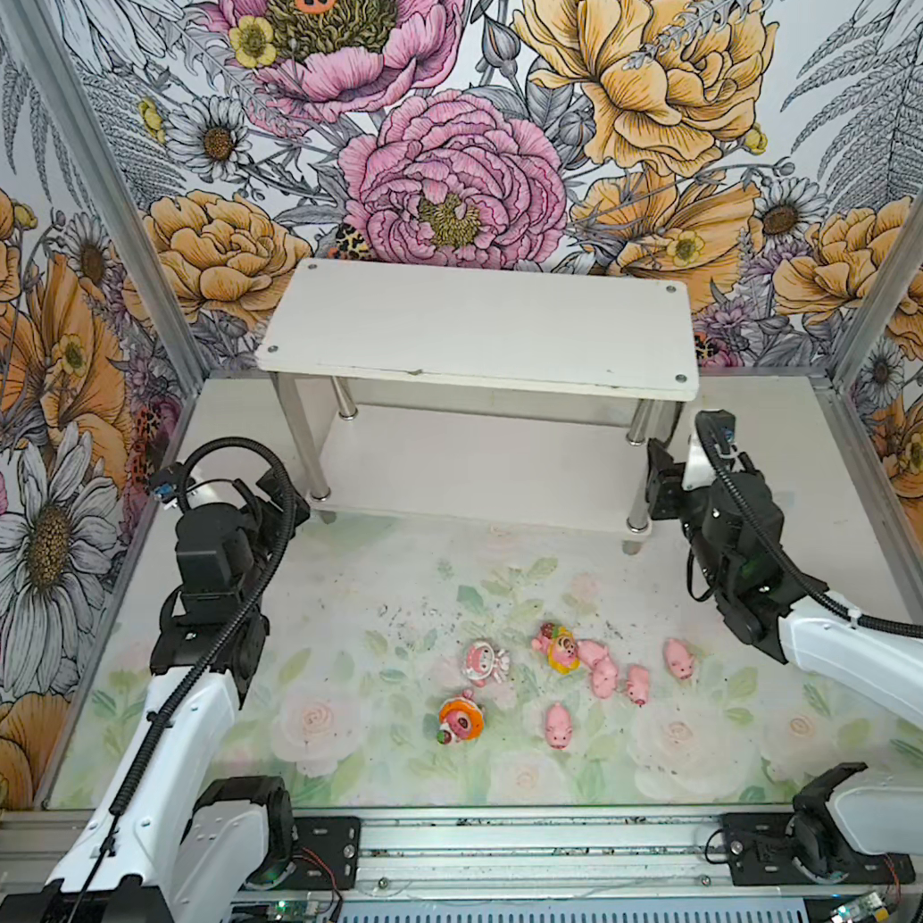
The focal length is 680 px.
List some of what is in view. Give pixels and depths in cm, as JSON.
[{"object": "pink pig toy", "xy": [677, 657], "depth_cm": 88.3}, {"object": "pink pig toy front", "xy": [559, 726], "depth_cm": 82.3}, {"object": "pink pig toy left pair", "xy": [603, 675], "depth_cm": 85.3}, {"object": "pink pig toy", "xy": [639, 678], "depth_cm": 87.7}]
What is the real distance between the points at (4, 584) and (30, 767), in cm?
23.6
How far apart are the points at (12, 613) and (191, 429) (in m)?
0.408
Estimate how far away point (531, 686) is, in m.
0.874
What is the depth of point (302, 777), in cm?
80.2
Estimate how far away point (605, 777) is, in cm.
80.8
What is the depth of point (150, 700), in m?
0.539
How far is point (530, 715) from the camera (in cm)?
85.0
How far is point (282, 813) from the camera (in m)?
0.667
